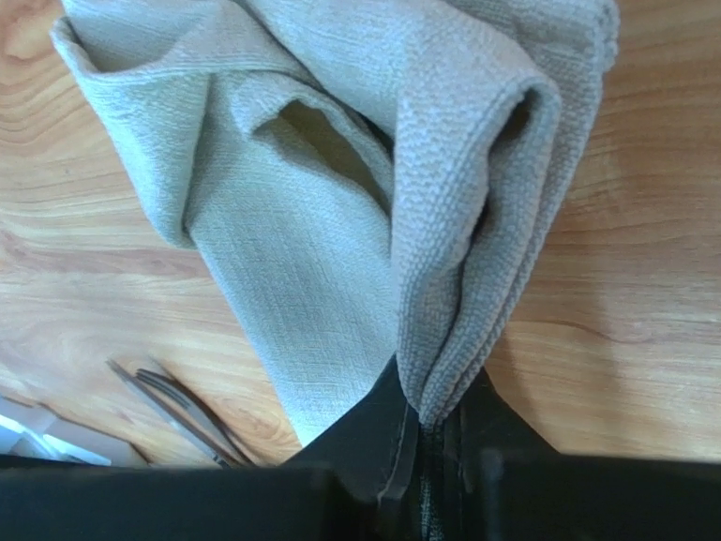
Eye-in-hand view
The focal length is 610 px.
Question: Quick check: fingertips to the napkin at (334, 161), along the approach axis, how far?
a. 3.1 cm
b. 0.9 cm
c. 5.8 cm
d. 1.6 cm
Answer: a.

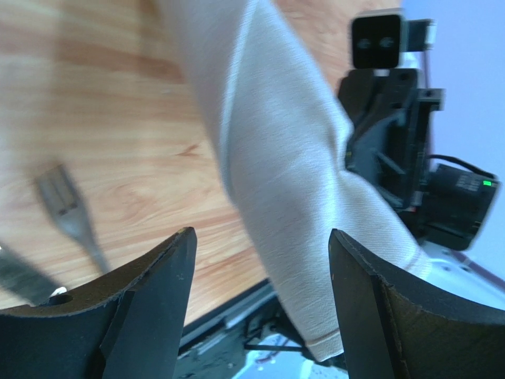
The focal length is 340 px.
Question: Quick check: fingertips to the fork, along the approach axis, how far?
a. 10.8 cm
b. 22.6 cm
c. 47.3 cm
d. 5.1 cm
Answer: d.

